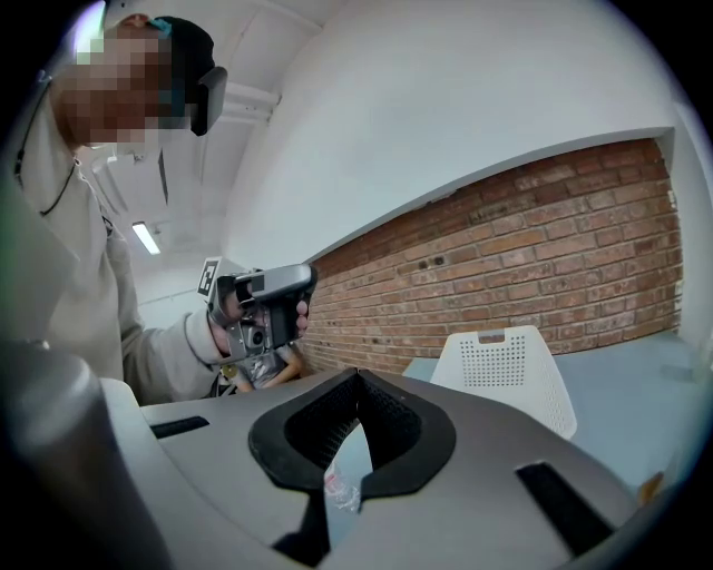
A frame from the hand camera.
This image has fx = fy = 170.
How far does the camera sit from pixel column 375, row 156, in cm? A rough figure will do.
I'd say 56 centimetres.
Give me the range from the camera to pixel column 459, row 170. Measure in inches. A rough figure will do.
Estimated at 16 inches.
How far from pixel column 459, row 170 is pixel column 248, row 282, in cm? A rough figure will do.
approx 59 centimetres
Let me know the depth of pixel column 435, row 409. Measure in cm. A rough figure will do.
Its depth is about 6 centimetres.
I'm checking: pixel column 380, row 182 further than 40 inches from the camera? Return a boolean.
False
